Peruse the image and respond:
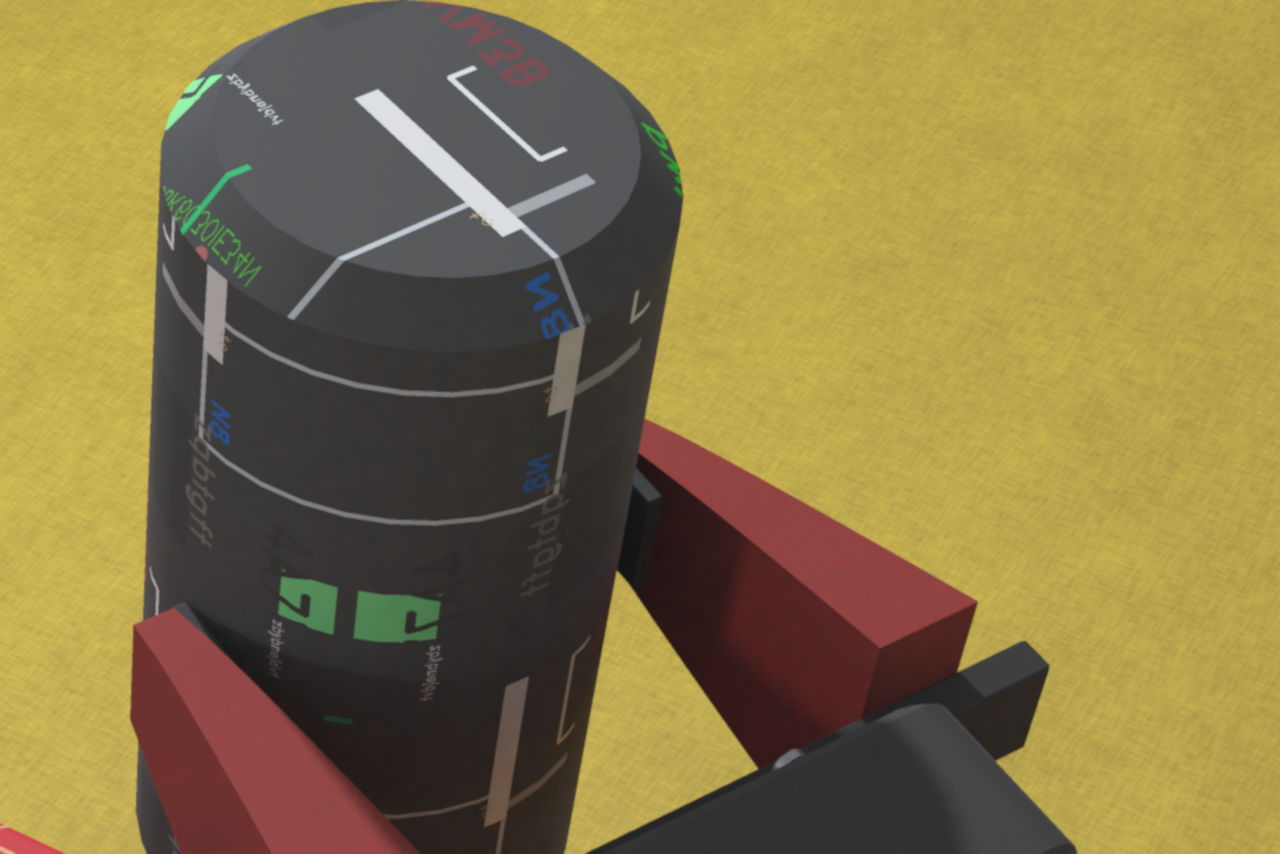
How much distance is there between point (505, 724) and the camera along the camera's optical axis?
17.21 inches

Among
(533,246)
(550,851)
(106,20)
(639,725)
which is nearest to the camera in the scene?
(533,246)

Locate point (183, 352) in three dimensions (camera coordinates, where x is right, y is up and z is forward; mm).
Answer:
(-55, 9, 403)

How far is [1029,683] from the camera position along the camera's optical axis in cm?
44.0

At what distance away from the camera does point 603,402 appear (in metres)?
0.404

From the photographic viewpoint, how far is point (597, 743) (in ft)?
6.141

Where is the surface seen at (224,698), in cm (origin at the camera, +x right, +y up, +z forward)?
(-5.1, -3.3, 41.1)

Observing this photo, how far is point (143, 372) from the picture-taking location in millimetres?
2095

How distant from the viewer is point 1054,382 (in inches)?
80.54

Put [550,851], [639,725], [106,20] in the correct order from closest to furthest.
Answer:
[550,851] < [639,725] < [106,20]

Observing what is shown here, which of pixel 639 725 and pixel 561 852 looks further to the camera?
pixel 639 725

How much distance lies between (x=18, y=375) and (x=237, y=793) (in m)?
1.737

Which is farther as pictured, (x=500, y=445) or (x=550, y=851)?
(x=550, y=851)

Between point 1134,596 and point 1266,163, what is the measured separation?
38.5 centimetres

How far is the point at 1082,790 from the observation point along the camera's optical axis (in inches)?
72.08

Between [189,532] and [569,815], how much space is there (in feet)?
0.281

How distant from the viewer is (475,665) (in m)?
0.425

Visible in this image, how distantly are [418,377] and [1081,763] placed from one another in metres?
1.495

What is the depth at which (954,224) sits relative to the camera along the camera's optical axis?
2.147 m

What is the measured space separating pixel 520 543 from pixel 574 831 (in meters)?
1.434

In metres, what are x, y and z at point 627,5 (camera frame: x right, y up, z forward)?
(-0.009, 0.292, 2.318)

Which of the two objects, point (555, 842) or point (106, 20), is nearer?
point (555, 842)

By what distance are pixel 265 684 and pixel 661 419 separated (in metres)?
1.616
